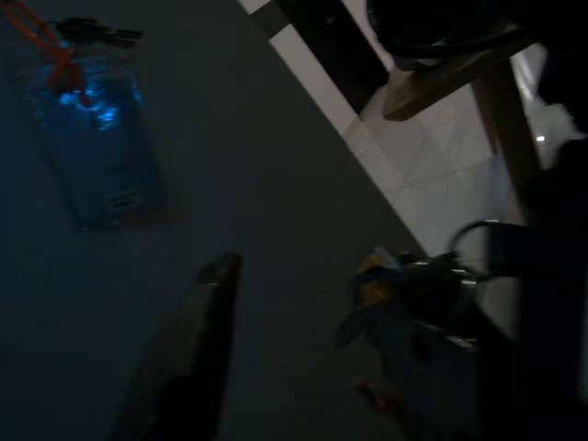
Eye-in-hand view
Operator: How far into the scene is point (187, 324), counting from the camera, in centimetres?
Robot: Point (187, 324) sits about 7.3 centimetres away.
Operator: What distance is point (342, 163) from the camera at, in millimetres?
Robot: Maybe 367 millimetres.
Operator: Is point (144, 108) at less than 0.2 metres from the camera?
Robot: No.
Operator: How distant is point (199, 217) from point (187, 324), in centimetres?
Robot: approx 19.3 centimetres
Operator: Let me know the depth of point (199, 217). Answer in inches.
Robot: Close to 10.2 inches.
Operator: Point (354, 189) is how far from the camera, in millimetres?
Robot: Its depth is about 371 millimetres.
